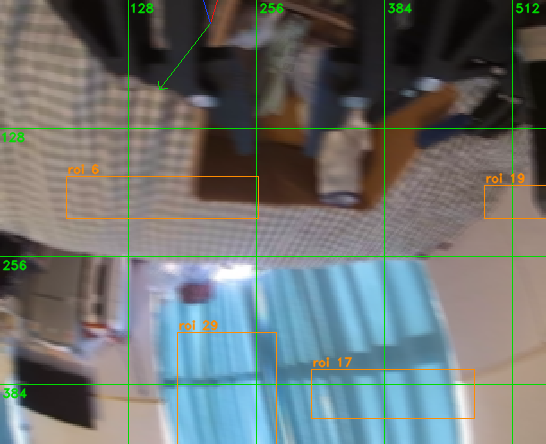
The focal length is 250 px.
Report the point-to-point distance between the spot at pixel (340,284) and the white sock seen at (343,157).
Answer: roughly 111.1 centimeters
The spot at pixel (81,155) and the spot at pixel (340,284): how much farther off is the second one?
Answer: roughly 101.2 centimeters
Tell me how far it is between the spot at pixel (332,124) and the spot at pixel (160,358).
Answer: roughly 214.2 centimeters
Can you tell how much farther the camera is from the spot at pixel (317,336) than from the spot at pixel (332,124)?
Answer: roughly 125.1 centimeters
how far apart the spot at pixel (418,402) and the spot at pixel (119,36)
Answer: roughly 120.9 centimeters
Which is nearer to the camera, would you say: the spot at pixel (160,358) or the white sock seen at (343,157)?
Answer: the white sock seen at (343,157)
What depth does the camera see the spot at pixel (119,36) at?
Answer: roughly 4.6 centimeters
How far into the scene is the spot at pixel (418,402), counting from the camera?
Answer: roughly 69.2 centimeters
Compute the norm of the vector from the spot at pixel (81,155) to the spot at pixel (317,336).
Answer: roughly 143.7 centimeters
